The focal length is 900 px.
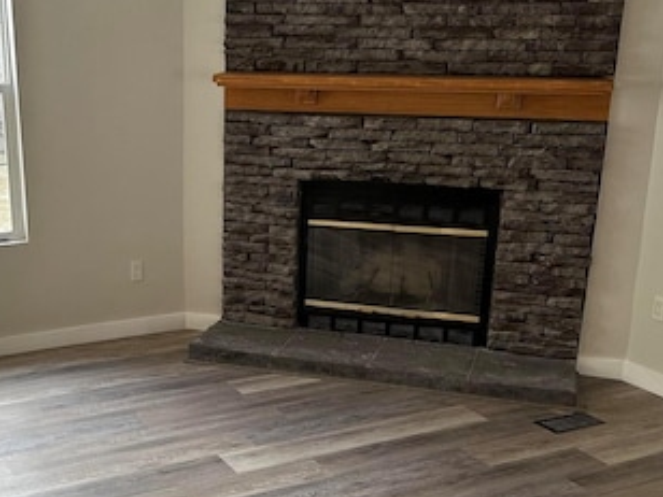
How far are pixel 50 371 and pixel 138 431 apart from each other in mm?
882

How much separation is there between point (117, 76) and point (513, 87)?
76.6 inches

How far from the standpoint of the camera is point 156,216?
4862 mm

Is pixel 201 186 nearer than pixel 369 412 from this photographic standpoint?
No

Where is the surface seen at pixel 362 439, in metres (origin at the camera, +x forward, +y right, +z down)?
(3.72, 0.13, 0.80)

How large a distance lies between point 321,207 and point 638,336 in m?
1.67

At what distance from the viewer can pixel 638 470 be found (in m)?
3.56

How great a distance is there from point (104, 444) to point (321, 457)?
89 cm

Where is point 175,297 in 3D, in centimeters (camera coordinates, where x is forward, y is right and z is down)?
(503, -89, 28)

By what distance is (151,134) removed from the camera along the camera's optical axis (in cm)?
476

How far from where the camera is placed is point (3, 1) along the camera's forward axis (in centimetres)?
429

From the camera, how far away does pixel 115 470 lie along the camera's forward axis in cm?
334

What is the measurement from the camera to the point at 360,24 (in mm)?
4500

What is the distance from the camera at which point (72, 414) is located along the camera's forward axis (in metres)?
3.82

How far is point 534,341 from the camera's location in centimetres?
456

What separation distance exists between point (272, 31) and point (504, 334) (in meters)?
1.91

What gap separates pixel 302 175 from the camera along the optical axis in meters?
4.70

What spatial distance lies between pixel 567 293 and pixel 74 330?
2.53 meters

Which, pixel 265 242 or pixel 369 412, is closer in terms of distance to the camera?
pixel 369 412

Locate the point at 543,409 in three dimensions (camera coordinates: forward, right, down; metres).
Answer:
(4.11, 0.94, 0.73)
